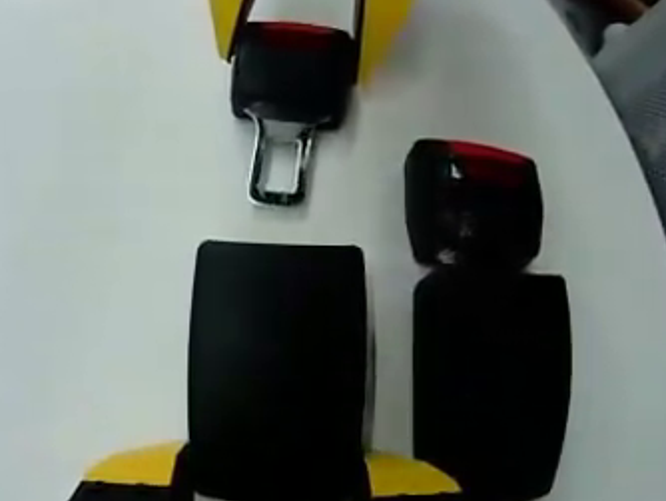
If you measured straight from pixel (182,332) to pixel (347,42) with a ruler, what would you get? -> roughly 13.9 cm
Distance from pixel (242,62) to pixel (148,386)? -> roughly 13.4 cm
Estimate the camera's range to pixel (282,248). -> roughly 12.1 cm
How much more distant than pixel (148,386) is pixel (347,42)? -> roughly 4.5 cm
how far is pixel (326,196) from pixel (240,88) in real life -> roughly 5.7 cm
Depth to pixel (242,62), please. -> roughly 16.4 cm
Compute the depth of pixel (326,196) in camera coordinates. -> roughly 16.6 cm
